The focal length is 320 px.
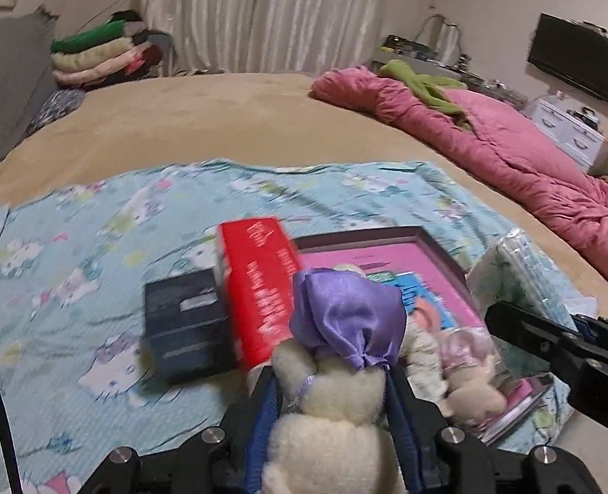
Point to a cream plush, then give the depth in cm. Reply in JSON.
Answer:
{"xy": [333, 444], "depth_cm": 8.1}

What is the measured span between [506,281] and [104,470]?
17.9 cm

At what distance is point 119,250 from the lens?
1.304 ft

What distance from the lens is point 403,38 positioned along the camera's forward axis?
2791mm

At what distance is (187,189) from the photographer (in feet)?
1.747

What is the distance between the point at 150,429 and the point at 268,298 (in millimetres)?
160

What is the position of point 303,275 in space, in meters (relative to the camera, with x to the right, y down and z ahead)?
(0.000, 0.010, 0.111)

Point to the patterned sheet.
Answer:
(54,304)

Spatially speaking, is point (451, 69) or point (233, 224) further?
point (451, 69)

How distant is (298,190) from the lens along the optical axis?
0.556m

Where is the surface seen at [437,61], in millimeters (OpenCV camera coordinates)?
(1265, -1937, 2626)

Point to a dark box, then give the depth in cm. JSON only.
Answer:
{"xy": [183, 330], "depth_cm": 24.1}

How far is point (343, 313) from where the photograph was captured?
0.339 ft

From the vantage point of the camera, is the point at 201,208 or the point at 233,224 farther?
the point at 201,208

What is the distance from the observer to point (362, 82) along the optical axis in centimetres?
105.9

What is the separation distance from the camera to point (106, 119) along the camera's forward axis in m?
0.837

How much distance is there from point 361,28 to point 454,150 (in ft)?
8.624

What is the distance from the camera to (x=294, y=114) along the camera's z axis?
967 mm

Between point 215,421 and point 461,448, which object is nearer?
point 461,448

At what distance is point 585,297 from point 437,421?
2.101 ft

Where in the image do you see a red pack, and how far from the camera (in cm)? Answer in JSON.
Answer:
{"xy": [260, 304], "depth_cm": 24.1}
